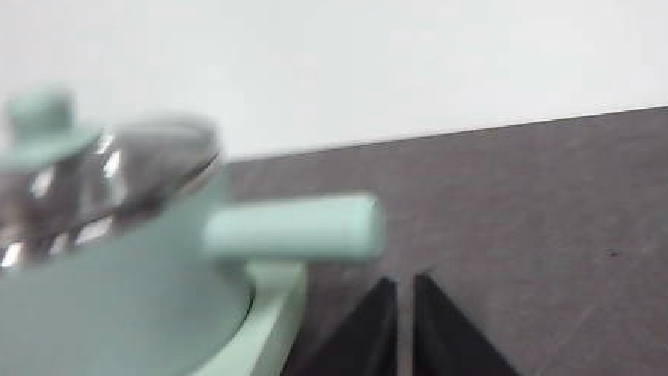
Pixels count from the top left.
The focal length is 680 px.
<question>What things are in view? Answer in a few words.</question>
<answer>Lidded pot, green base, dark tabletop, black gripper tips</answer>
<question>Along the gripper's pointing direction, how far is the fingertip plane from the pot at (74, 298)?</question>
<answer>139 mm</answer>
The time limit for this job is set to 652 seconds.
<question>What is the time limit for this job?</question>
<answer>The time limit for this job is 652 seconds.</answer>
<question>Sideways adjustment for the pot at (74, 298)?</question>
<answer>Left 138 mm</answer>
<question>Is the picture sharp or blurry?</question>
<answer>The picture is blurry, with soft edges throughout.</answer>
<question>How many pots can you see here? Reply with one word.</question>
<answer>One</answer>
